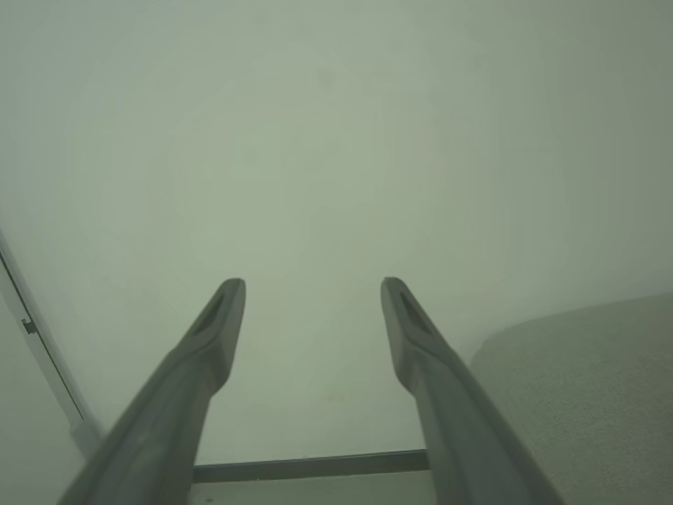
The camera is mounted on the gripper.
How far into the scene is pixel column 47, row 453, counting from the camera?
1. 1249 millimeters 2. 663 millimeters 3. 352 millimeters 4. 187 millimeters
2
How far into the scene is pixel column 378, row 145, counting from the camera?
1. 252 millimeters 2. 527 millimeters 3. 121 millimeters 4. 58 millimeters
2
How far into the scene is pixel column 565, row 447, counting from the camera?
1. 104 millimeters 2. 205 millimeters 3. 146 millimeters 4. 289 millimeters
4
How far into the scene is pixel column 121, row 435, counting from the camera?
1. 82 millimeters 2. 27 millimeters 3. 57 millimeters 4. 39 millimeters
3
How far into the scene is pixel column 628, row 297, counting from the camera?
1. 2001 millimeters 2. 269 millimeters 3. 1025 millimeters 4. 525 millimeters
4
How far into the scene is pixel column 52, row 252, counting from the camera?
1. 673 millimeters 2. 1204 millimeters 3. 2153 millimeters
1
